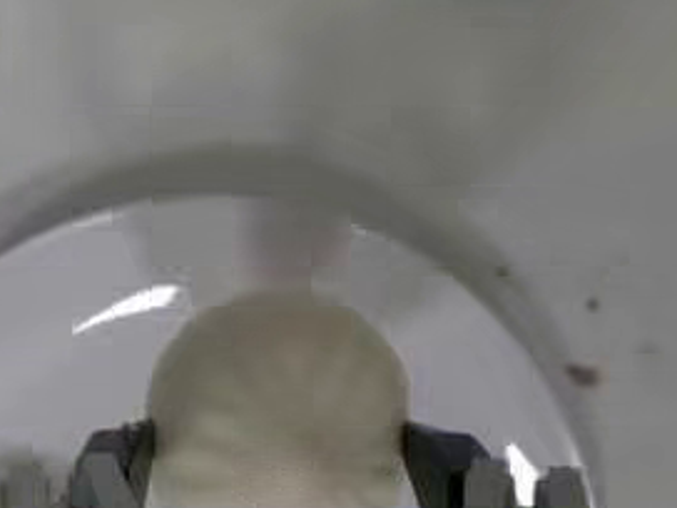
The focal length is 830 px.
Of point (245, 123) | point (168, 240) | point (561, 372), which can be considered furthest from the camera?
point (561, 372)

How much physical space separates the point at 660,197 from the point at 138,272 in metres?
0.23

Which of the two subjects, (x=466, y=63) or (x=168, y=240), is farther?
(x=466, y=63)

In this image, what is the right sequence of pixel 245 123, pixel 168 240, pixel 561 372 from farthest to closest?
pixel 561 372 > pixel 245 123 > pixel 168 240

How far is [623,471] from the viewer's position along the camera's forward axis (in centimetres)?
37.7

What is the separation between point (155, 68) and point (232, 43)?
0.110ft

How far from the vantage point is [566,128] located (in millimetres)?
371

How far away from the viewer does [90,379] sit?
31.9 cm

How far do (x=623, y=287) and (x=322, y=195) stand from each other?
0.14 meters

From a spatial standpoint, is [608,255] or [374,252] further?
[608,255]

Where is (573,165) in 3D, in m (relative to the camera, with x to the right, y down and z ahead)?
(0.100, -0.038, 0.371)

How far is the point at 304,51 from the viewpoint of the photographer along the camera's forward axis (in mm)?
346

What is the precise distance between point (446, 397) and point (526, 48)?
0.15 meters

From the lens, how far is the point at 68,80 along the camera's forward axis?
325 mm

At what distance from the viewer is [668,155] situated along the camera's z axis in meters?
0.38

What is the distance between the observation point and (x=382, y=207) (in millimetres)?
353

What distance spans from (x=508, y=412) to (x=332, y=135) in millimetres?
135

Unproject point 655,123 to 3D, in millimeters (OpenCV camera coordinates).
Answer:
(137, -57, 379)

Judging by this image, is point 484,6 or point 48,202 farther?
point 484,6

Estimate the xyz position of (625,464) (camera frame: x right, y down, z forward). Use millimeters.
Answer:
(124, 92, 377)

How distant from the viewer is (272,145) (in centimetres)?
34.3

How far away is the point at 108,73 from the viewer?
0.33 m
